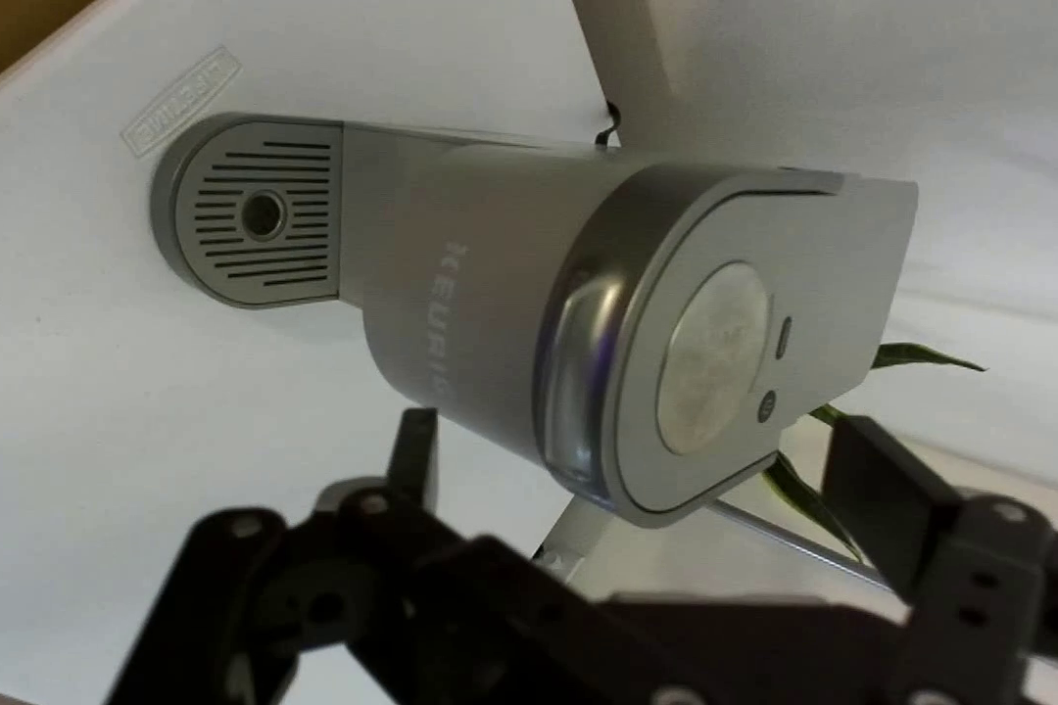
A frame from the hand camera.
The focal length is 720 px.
Is the round drip tray more than 3 inches in width? yep
Guess how far the shiny handle is from the lens. Use a full sentence. The z-distance from the camera to the shiny handle is 7.6 inches.
